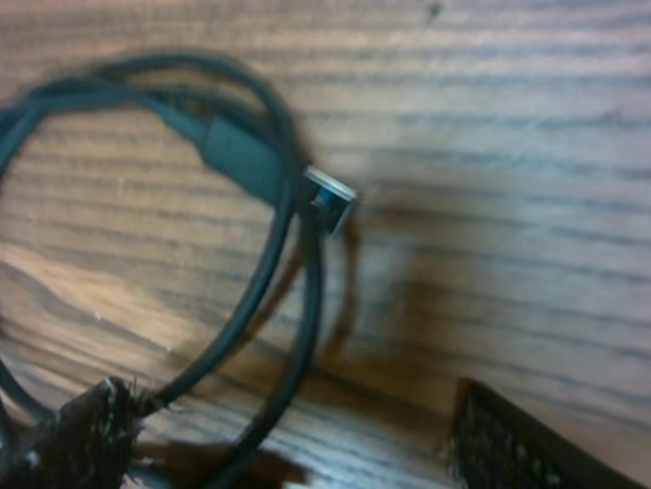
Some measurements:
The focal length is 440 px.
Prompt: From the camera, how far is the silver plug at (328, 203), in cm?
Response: 10.6 cm

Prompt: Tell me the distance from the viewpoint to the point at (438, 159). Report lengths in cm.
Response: 10.4 cm

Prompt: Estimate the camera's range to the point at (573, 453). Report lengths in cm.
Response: 6.6 cm

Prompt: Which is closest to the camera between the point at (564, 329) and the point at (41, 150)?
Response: the point at (564, 329)

